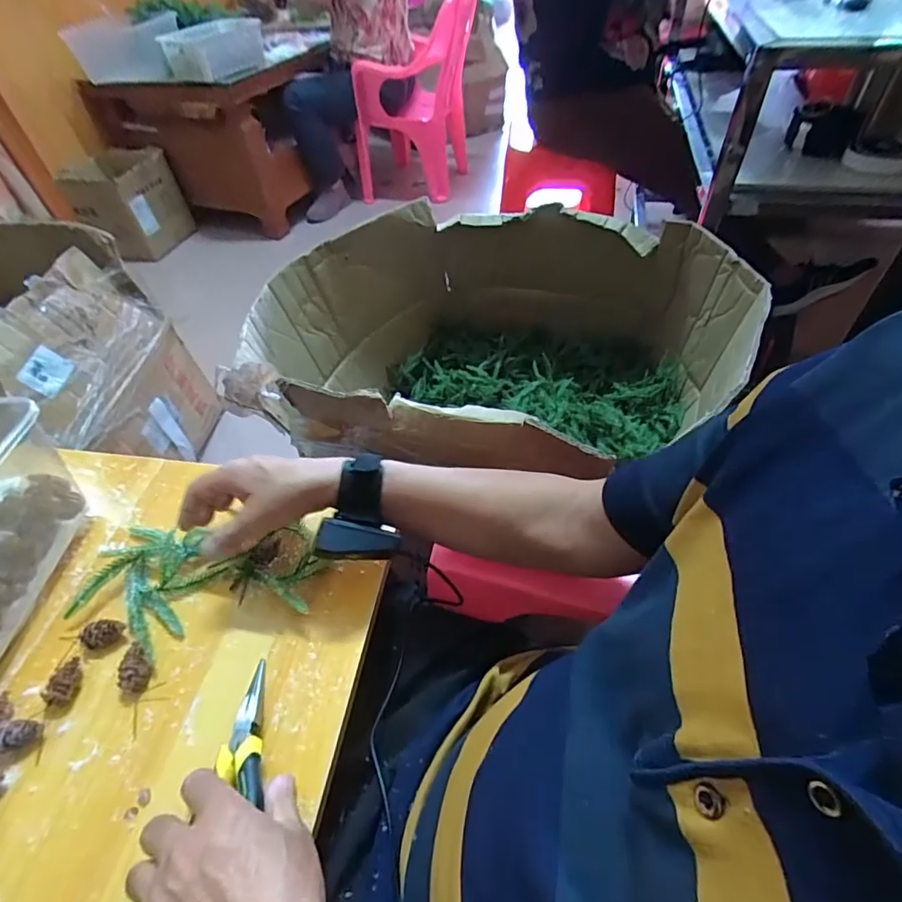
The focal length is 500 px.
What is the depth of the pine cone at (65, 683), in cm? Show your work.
Endpoints: (78, 656), (52, 708)
Actual size: about 4.8 cm
Apparent size = sqrt((78 - 52)^2 + (708 - 656)^2) = 58 px
Depth = focal length * actual size / apparent size = 500 * 4.8 / 58 = 41.4 cm
